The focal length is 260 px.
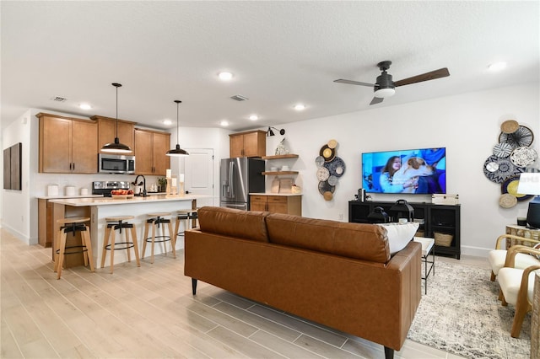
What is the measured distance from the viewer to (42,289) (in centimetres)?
288

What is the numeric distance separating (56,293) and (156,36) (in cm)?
282

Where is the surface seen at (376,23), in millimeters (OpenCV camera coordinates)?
(946, -1388, 2348)

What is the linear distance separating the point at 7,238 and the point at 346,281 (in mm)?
7150

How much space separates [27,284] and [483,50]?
5.69 metres

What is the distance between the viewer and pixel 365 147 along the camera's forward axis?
5.31 m

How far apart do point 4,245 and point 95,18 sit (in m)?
5.03

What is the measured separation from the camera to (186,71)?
3.34 metres

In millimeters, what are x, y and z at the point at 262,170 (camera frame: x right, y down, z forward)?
(-185, -228, 6824)

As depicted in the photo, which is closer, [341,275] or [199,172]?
[341,275]

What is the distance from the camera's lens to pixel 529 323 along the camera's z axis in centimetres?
218

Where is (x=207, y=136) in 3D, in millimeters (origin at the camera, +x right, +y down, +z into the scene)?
(-1630, -1127, 6867)

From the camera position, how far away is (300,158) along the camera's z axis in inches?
247

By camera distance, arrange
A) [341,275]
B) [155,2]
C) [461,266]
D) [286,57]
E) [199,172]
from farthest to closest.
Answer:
[199,172]
[461,266]
[286,57]
[155,2]
[341,275]

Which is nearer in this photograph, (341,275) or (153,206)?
(341,275)

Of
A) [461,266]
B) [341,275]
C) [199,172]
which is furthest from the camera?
[199,172]

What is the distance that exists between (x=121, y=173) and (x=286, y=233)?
207 inches

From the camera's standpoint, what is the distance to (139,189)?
5.28 metres

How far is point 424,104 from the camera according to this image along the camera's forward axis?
4652 millimetres

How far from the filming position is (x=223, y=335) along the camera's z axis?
6.61 feet

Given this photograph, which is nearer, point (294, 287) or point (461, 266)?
point (294, 287)

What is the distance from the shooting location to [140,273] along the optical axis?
341cm

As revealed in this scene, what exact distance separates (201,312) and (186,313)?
133mm
